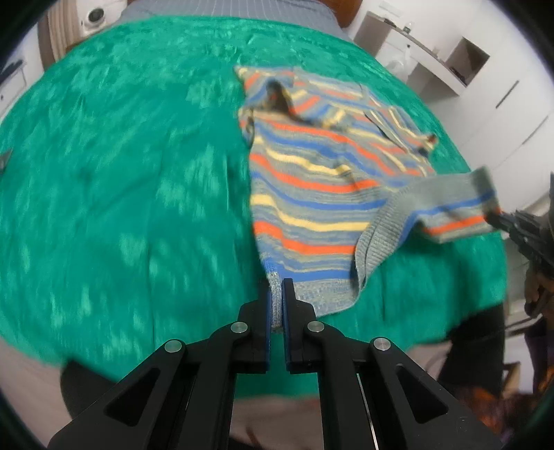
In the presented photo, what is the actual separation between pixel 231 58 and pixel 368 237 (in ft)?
1.409

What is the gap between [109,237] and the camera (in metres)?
0.152

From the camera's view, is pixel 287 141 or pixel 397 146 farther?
pixel 397 146

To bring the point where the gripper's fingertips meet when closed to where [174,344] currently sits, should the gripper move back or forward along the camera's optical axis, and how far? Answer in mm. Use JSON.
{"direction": "back", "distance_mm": 70}

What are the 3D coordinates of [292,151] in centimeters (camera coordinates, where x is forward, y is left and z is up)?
(23.7, -2.1, 9.3)

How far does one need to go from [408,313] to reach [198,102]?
391 millimetres

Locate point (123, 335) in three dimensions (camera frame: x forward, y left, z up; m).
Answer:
(0.133, 0.130, -0.091)

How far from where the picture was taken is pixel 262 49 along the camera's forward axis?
39.3cm

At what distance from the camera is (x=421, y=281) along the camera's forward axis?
0.226 m

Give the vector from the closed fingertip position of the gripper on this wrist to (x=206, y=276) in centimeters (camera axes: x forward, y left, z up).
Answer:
(3.9, 5.6, -0.3)

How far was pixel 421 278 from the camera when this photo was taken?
0.744 feet

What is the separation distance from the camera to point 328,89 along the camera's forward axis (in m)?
0.354

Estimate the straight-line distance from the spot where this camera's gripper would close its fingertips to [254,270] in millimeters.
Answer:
52

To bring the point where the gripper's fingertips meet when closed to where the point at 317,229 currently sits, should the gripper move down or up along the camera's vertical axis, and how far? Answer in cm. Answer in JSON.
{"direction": "up", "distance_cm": 3.5}

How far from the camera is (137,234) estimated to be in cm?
16.2

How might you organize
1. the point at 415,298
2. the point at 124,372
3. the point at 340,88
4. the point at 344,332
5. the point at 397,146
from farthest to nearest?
1. the point at 340,88
2. the point at 397,146
3. the point at 415,298
4. the point at 344,332
5. the point at 124,372

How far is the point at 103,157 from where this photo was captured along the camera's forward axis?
17.9 centimetres

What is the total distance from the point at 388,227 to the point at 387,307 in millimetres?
90

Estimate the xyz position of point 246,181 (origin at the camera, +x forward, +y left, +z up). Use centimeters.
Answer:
(20.9, 2.8, 4.8)

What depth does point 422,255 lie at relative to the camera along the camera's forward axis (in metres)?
0.238

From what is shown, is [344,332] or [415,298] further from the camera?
[415,298]

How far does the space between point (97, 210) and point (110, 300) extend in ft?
0.291

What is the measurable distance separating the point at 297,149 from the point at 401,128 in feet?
1.021

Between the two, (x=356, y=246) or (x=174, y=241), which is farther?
(x=356, y=246)

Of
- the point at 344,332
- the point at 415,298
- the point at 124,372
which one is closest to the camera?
the point at 124,372

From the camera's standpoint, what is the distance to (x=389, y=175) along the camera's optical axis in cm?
26.7

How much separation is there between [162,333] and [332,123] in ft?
1.073
